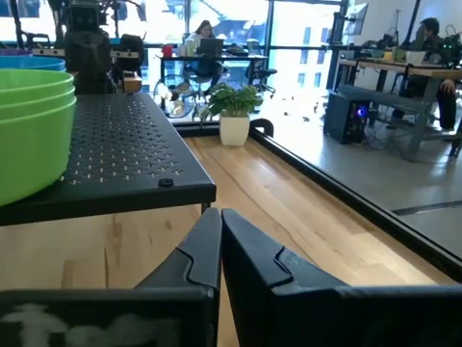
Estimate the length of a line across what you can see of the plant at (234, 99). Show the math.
Real size ≈ 11.2 cm
Edges: (209, 101), (261, 98)
Size in the image = sqrt((261 - 209)^2 + (101 - 98)^2) = 52 px
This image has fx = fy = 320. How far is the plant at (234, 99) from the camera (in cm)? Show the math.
Depth = focal length * real size / size in the image = 320 * 11.2 / 52 = 68.9 cm
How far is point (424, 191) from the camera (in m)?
2.449
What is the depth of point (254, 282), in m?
0.069
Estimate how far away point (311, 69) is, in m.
4.803
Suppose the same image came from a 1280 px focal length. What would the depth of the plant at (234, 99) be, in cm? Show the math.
Depth = focal length * real size / size in the image = 1280 * 11.2 / 52 = 275.7 cm
